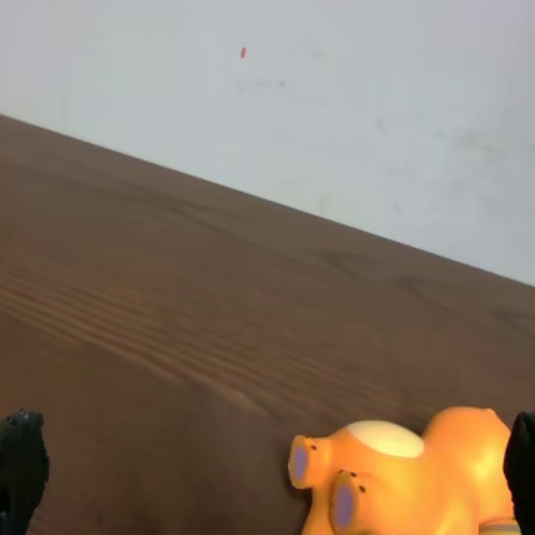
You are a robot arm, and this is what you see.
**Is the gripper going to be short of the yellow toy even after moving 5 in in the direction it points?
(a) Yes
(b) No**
(b) No

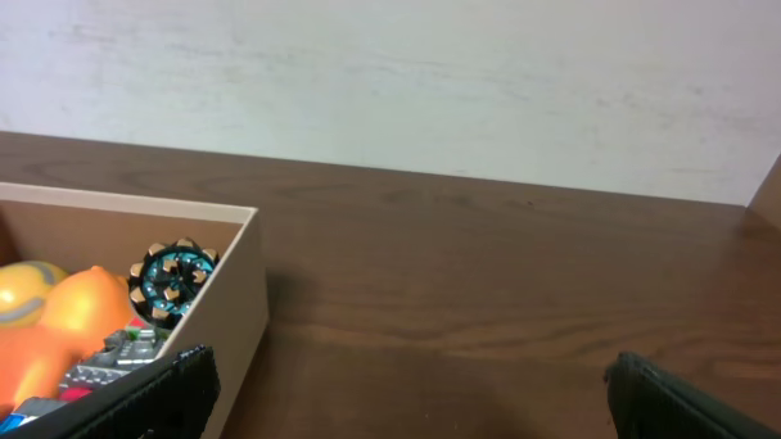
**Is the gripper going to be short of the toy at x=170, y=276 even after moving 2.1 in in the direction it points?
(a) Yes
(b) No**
(a) Yes

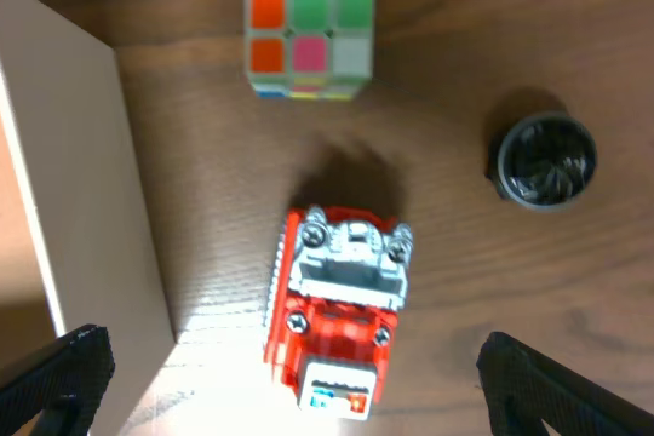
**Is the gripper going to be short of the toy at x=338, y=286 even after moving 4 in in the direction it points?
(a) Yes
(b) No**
(b) No

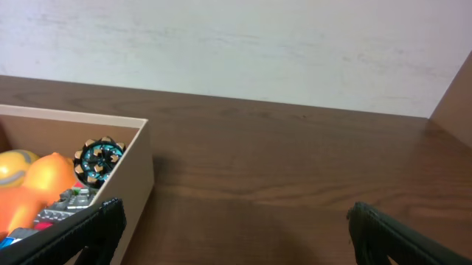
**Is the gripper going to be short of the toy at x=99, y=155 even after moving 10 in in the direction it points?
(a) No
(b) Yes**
(a) No

